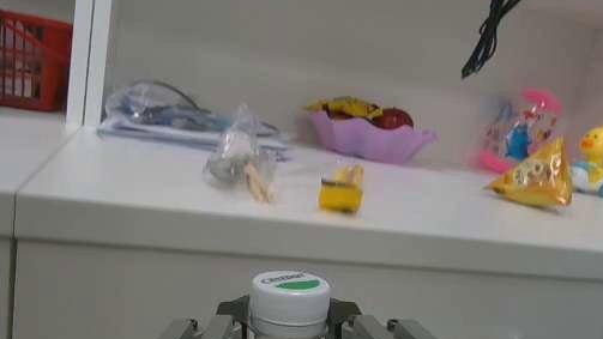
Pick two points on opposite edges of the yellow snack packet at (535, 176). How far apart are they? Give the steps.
Physical size ≈ 6.3 cm
Edges: (524, 161), (555, 205)
Apparent size = √((555 - 524)² + (205 - 161)²) = 54 px
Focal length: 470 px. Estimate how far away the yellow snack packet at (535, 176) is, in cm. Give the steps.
Distance from the camera = focal length × physical size / apparent size = 470 × 6.3 / 54 = 54.8 cm
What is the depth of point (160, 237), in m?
0.27
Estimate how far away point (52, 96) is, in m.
0.61
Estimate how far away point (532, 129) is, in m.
0.89
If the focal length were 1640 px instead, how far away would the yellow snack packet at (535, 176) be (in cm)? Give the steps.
Distance from the camera = focal length × physical size / apparent size = 1640 × 6.3 / 54 = 191.3 cm
